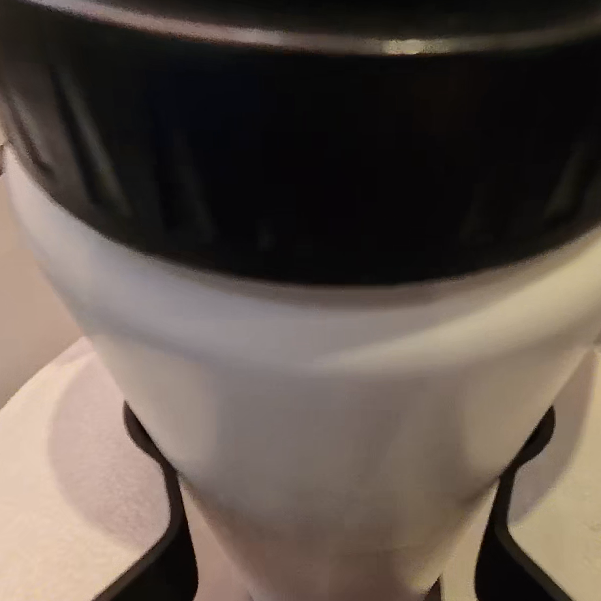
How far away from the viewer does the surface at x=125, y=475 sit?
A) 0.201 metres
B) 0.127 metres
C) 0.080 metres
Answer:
C
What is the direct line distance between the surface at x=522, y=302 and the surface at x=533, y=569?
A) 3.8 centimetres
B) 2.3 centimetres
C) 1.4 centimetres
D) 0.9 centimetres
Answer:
A
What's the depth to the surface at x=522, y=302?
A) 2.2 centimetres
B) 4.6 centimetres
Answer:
B
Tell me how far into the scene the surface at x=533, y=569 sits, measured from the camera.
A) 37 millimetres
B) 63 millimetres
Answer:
B
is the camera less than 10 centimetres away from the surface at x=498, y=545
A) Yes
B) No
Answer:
A
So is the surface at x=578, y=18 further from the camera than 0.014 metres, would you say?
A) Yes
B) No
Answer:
A
